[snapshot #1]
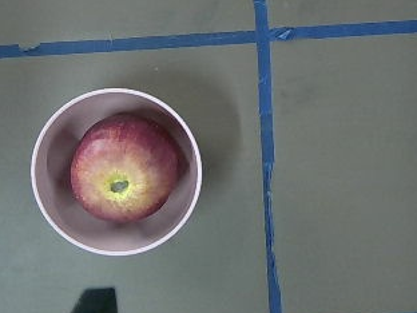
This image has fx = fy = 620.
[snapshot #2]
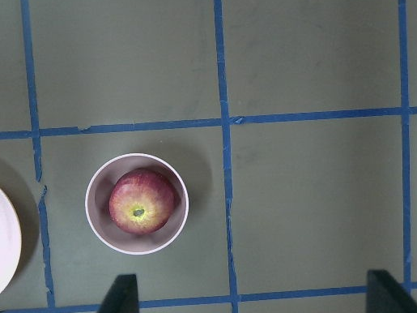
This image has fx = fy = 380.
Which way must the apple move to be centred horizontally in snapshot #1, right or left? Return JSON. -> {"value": "right"}
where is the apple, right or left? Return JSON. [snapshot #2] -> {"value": "left"}
